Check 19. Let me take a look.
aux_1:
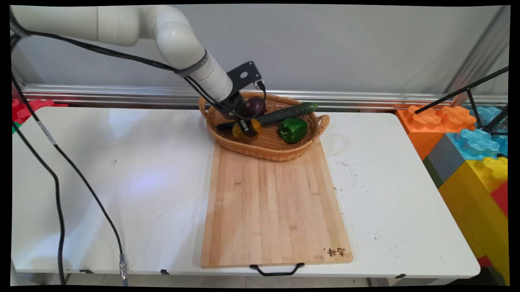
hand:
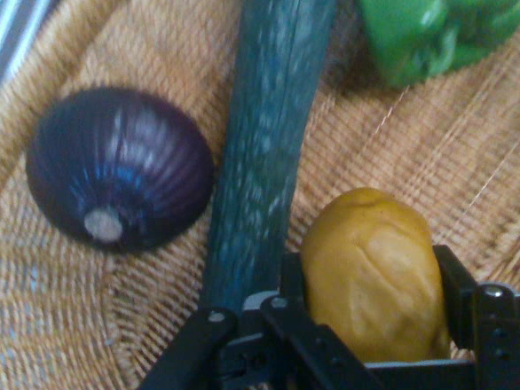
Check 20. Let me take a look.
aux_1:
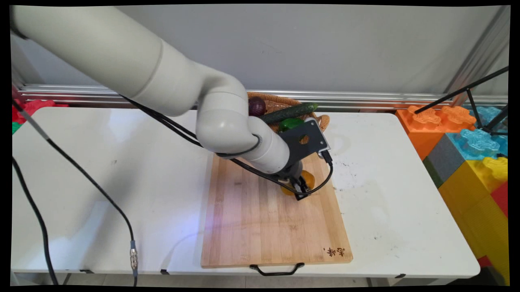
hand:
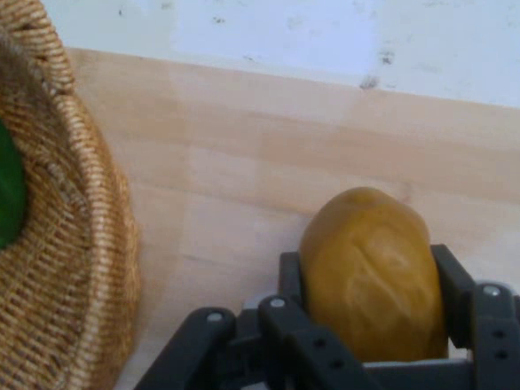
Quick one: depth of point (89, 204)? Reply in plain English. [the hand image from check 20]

20.6 centimeters.

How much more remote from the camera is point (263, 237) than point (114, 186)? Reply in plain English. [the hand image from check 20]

About 4.4 centimeters.

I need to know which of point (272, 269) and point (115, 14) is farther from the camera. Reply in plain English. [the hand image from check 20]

Point (115, 14) is deeper.

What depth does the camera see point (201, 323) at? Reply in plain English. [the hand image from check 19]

Approximately 13.2 centimeters.

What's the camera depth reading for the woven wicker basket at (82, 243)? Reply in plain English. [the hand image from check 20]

Its depth is about 27.3 centimeters.

